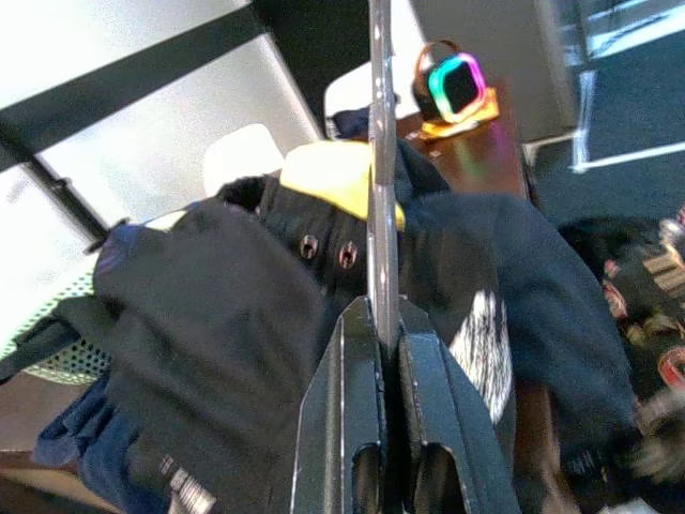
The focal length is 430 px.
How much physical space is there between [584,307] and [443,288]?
121 millimetres

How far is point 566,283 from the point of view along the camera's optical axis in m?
0.320

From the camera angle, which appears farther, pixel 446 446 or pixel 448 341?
pixel 448 341

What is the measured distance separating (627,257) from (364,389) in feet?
1.574

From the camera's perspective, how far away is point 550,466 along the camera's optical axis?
0.821 ft

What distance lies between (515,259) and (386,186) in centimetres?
24.5

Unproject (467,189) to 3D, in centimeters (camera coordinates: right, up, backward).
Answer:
(14.9, 7.5, -50.8)

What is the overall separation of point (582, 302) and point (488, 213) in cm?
9.7

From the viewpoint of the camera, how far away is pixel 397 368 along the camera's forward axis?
84 millimetres

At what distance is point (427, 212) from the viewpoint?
36.4 cm

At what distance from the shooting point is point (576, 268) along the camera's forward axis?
0.344 m

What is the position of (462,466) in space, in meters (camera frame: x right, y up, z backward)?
(0.018, -0.030, -0.063)

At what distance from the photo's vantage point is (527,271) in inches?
12.33

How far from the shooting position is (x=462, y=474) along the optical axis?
0.202ft

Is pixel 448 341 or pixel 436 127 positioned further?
pixel 436 127

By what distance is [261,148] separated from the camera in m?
1.165

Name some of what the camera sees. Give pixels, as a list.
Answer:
- grey wire hanger (379, 160)

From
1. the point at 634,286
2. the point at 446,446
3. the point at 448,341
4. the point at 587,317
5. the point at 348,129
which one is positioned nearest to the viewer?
the point at 446,446
